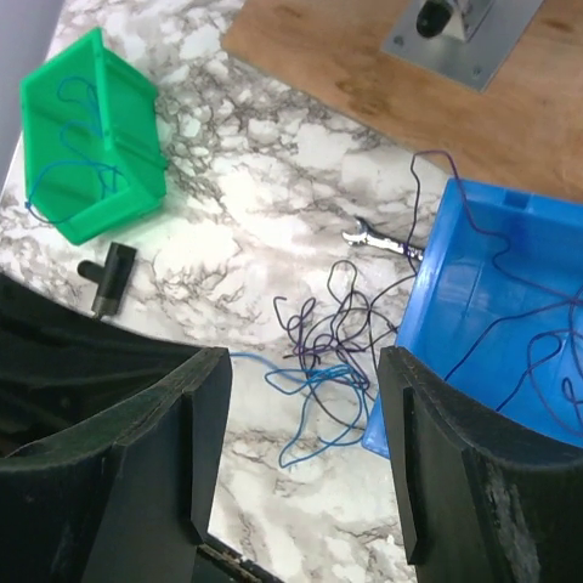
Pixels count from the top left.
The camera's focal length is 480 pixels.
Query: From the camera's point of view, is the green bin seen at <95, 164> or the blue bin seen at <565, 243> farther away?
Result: I'd go with the green bin.
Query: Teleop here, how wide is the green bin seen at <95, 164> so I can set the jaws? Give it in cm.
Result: Roughly 13.3cm.
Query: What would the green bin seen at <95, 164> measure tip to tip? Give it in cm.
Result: It measures roughly 19.5cm.
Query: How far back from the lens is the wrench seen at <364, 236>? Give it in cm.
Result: It's about 39.3cm away.
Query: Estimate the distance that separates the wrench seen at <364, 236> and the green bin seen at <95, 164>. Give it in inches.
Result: Looks like 13.8in.
